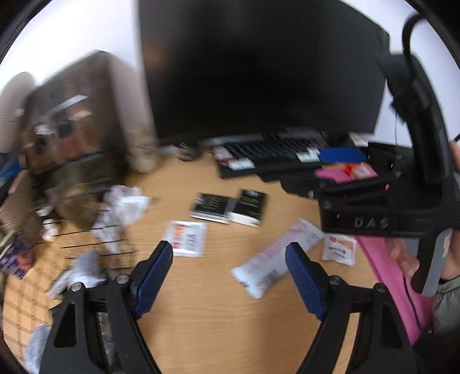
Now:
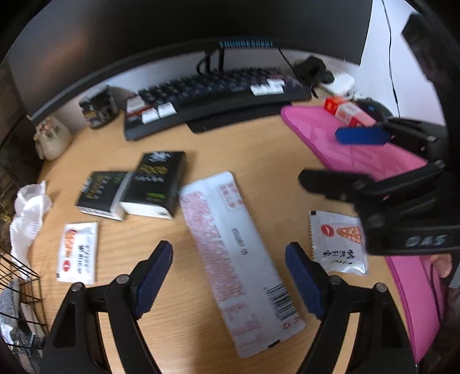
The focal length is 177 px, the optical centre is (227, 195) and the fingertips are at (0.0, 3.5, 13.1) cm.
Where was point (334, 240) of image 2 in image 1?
[336, 244]
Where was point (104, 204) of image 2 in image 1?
[217, 213]
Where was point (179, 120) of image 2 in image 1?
[254, 172]
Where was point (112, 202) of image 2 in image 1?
[224, 212]
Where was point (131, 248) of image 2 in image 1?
[230, 239]
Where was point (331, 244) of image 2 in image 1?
[333, 245]
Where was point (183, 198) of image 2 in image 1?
[268, 218]
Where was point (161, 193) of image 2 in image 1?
[256, 212]
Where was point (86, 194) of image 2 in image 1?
[203, 206]
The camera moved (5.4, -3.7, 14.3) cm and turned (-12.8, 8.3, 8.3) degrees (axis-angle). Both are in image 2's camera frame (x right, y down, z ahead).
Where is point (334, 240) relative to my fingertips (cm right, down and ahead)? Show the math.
Match in image 1: (336, 244)
Lens distortion: too large to triangulate
Estimated depth ≈ 12.3 cm
Right of the camera ≈ 8.8 cm
Down from the camera ≈ 3.6 cm
From the fingertips = (right, down, depth) - fingertips = (8.8, 3.6, 12.3) - (0.0, 3.5, 13.1) = (8.8, 0.1, -0.8) cm
Is that point where the fingertips would close? no
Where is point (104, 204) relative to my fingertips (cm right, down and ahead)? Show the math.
Match in image 1: (217, 213)
Lens distortion: too large to triangulate
Estimated depth ≈ 12.8 cm
Right of the camera ≈ -10.8 cm
Down from the camera ≈ 0.7 cm
From the fingertips = (right, down, depth) - fingertips = (-10.8, 0.7, 12.8) - (0.0, 3.5, 13.1) = (-10.8, -2.8, -0.3) cm
Is that point where the fingertips would close? no
